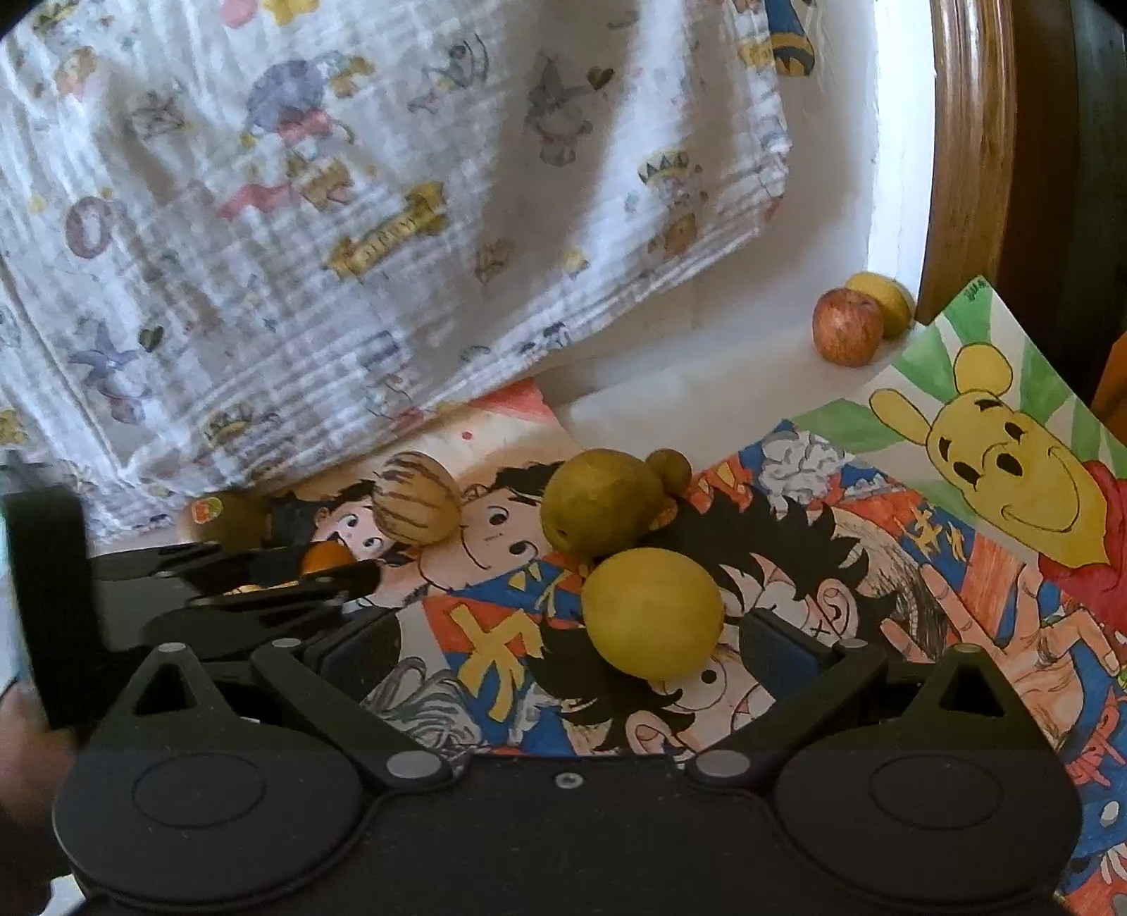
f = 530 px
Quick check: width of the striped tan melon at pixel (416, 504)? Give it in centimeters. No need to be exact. 5 centimeters
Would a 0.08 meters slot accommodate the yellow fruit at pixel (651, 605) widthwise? yes
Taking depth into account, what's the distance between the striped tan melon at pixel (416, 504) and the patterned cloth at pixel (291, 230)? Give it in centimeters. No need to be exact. 16 centimeters
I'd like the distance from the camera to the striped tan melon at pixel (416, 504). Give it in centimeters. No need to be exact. 28 centimeters
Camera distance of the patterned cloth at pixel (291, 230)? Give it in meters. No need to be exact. 0.22 meters
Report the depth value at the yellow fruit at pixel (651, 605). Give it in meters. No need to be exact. 0.21 meters
